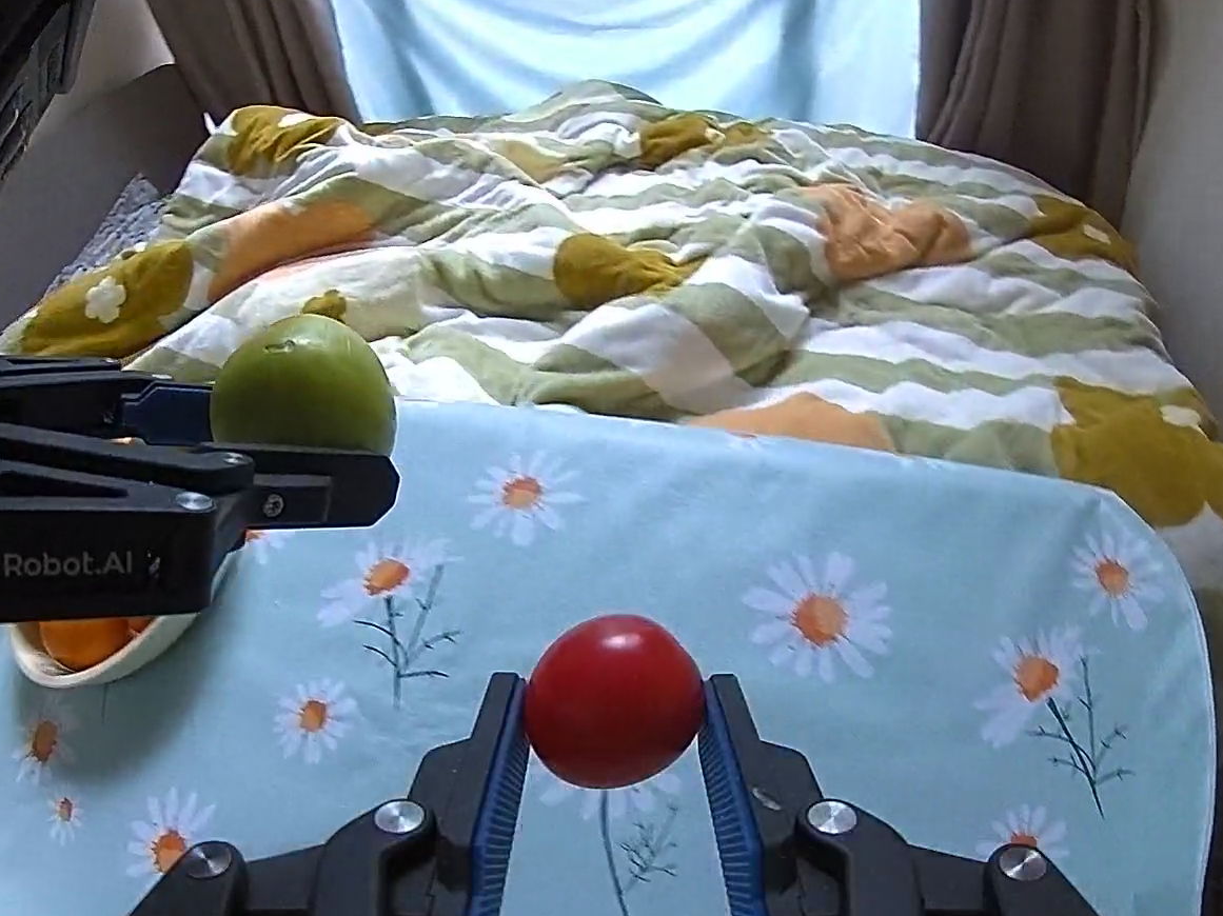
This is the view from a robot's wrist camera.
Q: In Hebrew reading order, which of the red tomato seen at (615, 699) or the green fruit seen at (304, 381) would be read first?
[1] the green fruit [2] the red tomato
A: [2]
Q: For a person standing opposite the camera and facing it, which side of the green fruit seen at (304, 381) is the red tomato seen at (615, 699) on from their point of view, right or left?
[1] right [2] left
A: [2]
